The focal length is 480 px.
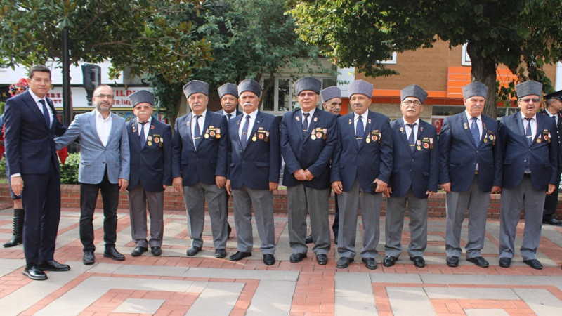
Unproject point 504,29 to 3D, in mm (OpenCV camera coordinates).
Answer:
(3442, -1989, 7383)

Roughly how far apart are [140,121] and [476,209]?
13.6 ft

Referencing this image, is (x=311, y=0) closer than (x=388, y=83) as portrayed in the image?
Yes

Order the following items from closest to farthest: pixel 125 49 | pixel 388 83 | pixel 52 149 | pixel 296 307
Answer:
pixel 296 307 → pixel 52 149 → pixel 125 49 → pixel 388 83

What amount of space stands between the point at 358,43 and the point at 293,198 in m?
6.16

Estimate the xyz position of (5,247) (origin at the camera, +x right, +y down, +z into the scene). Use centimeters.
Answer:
(-345, 112, 600)

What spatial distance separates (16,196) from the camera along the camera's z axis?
6.13 m

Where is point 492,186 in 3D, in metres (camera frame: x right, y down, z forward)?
(2.46, 0.33, 5.58)

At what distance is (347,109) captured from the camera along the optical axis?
19.8 meters

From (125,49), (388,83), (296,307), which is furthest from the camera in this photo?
(388,83)

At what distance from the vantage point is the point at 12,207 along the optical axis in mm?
8922

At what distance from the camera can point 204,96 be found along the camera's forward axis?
5887 mm

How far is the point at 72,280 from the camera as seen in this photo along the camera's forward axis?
4863mm

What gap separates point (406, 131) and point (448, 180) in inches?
29.2

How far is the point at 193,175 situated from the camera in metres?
5.82

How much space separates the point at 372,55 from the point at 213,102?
1142cm

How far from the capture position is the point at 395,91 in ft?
62.6

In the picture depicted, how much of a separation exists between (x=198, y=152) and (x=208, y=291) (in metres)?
1.84

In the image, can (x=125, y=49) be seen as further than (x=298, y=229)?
Yes

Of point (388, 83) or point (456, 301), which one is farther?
point (388, 83)

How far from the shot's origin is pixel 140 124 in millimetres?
5867

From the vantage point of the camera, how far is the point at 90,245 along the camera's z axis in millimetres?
5551

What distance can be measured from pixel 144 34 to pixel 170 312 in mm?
6115
